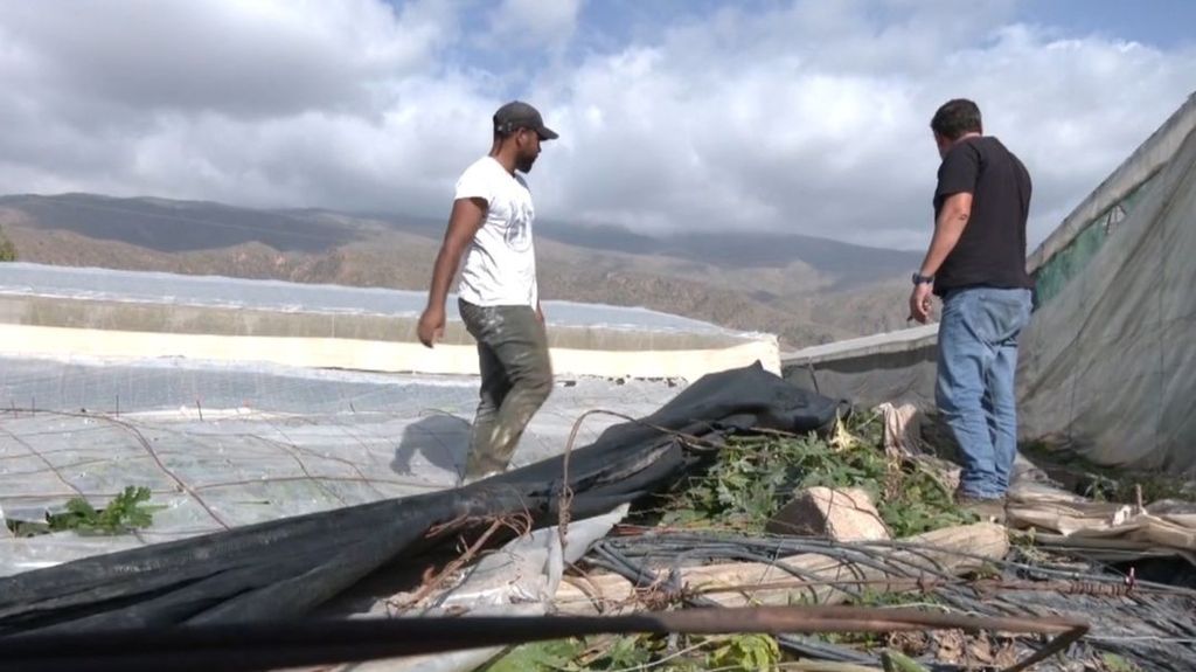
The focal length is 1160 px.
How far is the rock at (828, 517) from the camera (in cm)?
332.8
